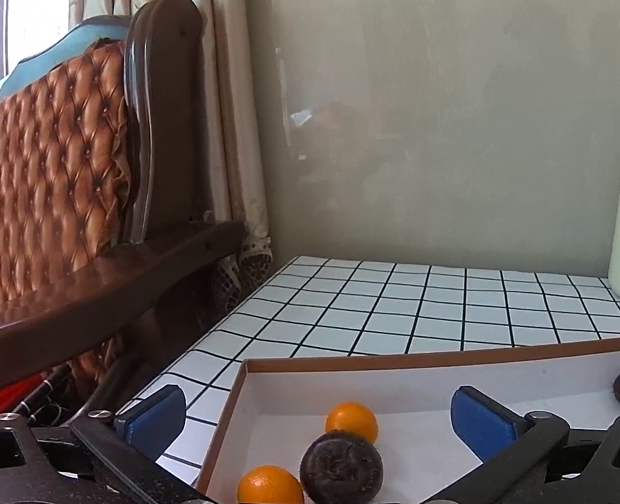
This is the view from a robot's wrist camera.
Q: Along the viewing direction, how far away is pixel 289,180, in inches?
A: Around 24.7 inches
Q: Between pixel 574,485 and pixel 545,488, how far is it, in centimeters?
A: Around 0.6 centimeters
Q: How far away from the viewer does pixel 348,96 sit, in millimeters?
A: Around 559 millimeters
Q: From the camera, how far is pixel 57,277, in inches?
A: Around 19.8 inches
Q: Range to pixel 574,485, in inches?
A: Around 2.2 inches
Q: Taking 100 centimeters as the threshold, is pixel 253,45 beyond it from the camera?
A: Nope
